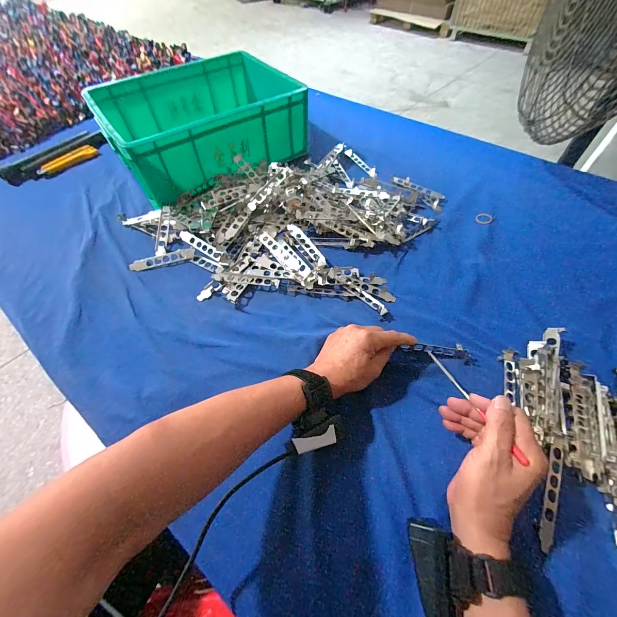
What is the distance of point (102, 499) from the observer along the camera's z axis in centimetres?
16.9

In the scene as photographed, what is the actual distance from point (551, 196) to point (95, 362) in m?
0.929

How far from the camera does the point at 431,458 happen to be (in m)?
0.346

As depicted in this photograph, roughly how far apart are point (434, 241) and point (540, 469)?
40.7 cm

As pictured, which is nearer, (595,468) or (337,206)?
(595,468)

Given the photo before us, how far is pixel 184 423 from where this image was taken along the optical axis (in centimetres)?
22.7

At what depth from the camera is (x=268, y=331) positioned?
0.451m

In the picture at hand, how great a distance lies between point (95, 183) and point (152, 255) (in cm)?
32.9

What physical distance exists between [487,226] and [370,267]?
0.883ft

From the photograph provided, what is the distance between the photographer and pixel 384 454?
353 mm

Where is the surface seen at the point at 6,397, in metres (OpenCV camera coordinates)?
(-1.226, 0.362, 1.175)

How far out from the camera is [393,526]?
0.319 metres

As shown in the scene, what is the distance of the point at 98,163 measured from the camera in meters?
0.744

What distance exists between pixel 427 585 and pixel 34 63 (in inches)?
71.30

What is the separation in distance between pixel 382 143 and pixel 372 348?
0.650 m

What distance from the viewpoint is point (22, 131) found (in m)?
0.804

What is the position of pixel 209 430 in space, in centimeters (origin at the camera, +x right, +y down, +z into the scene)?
(-7.9, 9.7, 23.1)

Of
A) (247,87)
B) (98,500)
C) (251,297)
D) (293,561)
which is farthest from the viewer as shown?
(247,87)

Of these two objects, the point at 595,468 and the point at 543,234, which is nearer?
the point at 595,468

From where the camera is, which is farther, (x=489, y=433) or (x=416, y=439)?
(x=416, y=439)

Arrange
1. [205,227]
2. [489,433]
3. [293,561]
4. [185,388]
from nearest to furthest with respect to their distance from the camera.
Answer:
1. [489,433]
2. [293,561]
3. [185,388]
4. [205,227]

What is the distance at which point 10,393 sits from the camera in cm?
117.9

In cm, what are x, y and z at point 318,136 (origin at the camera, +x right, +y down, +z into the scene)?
(2.6, -47.3, 79.4)
